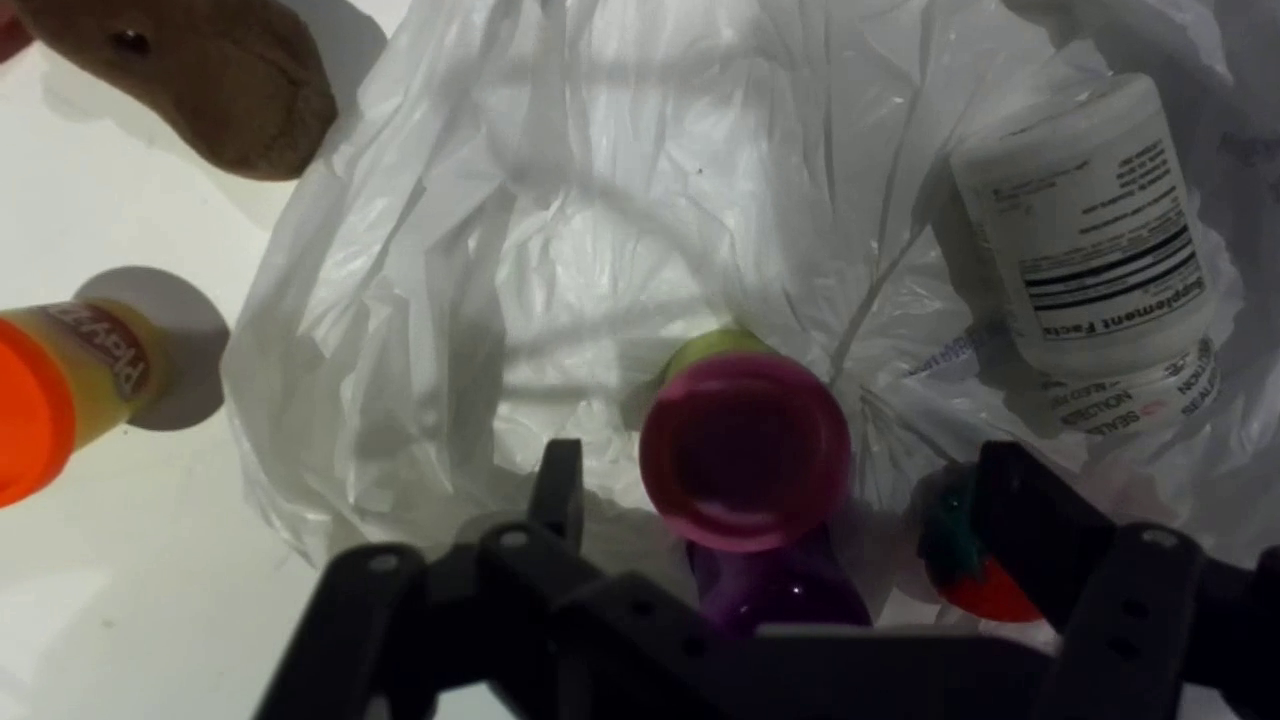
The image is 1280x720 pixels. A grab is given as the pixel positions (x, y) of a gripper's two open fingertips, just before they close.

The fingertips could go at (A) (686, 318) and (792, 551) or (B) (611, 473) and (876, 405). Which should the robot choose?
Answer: B

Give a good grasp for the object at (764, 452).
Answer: [[609, 448], [865, 382]]

